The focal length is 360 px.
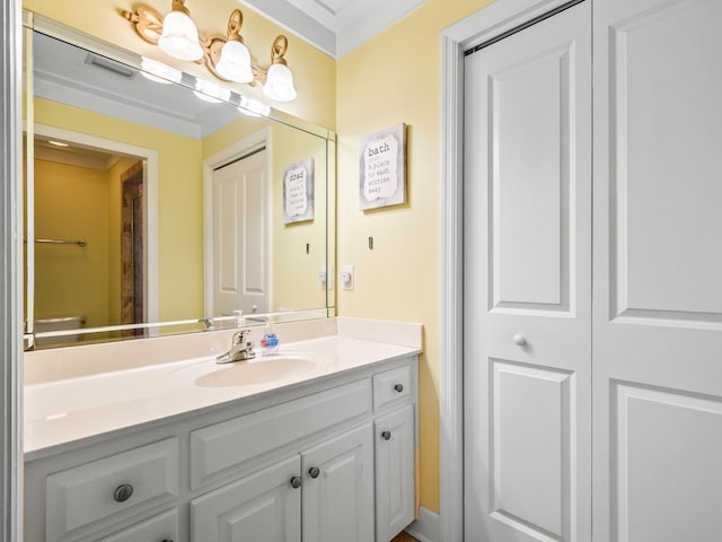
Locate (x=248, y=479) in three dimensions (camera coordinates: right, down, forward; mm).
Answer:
(-296, 549, 952)

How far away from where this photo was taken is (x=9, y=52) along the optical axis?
42cm

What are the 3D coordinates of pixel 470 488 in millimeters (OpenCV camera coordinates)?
(436, 860, 1430)

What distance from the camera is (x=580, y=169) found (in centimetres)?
117

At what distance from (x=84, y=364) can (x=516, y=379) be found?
1452 millimetres

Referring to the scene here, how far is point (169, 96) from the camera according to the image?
1342 mm

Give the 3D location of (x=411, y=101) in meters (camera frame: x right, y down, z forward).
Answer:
(0.22, -0.74, 1.58)

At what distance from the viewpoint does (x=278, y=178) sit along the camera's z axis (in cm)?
172

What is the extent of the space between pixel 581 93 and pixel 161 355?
1684 millimetres

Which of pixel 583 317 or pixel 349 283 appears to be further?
pixel 349 283

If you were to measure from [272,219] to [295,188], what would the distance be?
0.68 ft

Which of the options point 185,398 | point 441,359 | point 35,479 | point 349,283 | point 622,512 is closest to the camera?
point 35,479

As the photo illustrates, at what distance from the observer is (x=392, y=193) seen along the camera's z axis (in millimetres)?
1619

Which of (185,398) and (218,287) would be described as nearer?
(185,398)

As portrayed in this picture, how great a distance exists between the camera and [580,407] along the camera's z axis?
3.87 ft

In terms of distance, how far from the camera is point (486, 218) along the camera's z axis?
1.39 metres

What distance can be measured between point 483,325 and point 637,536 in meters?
0.75

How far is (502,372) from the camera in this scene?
136 centimetres

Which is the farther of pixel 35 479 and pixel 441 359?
pixel 441 359

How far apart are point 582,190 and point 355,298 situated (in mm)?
1059

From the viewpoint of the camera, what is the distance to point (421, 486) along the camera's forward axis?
153 cm

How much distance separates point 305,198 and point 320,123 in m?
0.40

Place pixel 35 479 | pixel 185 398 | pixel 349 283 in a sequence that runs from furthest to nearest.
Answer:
pixel 349 283 > pixel 185 398 > pixel 35 479
